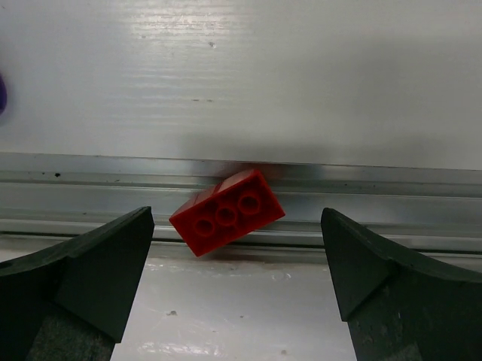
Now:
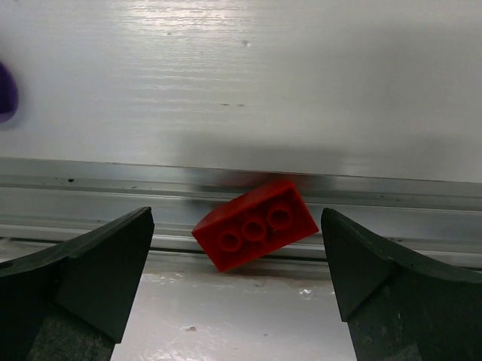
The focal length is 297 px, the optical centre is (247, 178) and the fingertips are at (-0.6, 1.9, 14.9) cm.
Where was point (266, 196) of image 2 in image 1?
[235, 183]
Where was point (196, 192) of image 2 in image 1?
[175, 182]
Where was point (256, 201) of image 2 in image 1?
[227, 188]
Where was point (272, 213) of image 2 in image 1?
[242, 199]
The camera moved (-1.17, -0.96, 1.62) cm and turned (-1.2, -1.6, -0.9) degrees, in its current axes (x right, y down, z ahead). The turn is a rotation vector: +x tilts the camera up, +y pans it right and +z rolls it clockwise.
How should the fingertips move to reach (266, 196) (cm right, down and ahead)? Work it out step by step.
In image 1: (235, 183)
Lens distortion: small
Without the rotation = (235, 183) rotated by (1.2, 1.6, 0.9) degrees = (243, 177)
Disparity in x = 243 - 266 = -23 px
Pixels from centre = 243 - 247 = -4 px
Depth = (focal length * move right - pixels from centre * move ahead) / disparity = (297 * (-1.17) - (-4) * 1.62) / (-23) = (-347.49 - (-6.48)) / (-23) = -341.01 / (-23) = 14.8 cm
Right of the camera = (x - centre x) * depth / focal length = (266 - 247) * 14.8 / 297 = 0.9 cm
Down from the camera = (y - centre y) * depth / focal length = (196 - 178) * 14.8 / 297 = 0.9 cm
From the fingertips = (right, down, depth) - fingertips = (0.9, 0.9, 14.8) - (-0.6, 1.9, 14.9) = (1.5, -1.0, -0.1) cm
Is that point where the fingertips would close? maybe
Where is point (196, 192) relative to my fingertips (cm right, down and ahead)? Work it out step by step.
In image 1: (175, 182)
Lens distortion: small
Without the rotation = (175, 182) rotated by (1.2, 1.6, 0.9) degrees = (184, 175)
Disparity in y = 175 - 192 = -17 px
Pixels from centre = 175 - 178 = -3 px
Depth = (focal length * move down - pixels from centre * move ahead) / disparity = (297 * (-0.96) - (-3) * 1.62) / (-17) = (-285.12 - (-4.86)) / (-17) = -280.26 / (-17) = 16.5 cm
Right of the camera = (x - centre x) * depth / focal length = (196 - 247) * 16.5 / 297 = -2.8 cm
Down from the camera = (y - centre y) * depth / focal length = (192 - 178) * 16.5 / 297 = 0.8 cm
From the fingertips = (right, down, depth) - fingertips = (-2.8, 0.8, 16.5) - (-0.6, 1.9, 14.9) = (-2.2, -1.1, 1.6) cm
Is that point where the fingertips would close? no
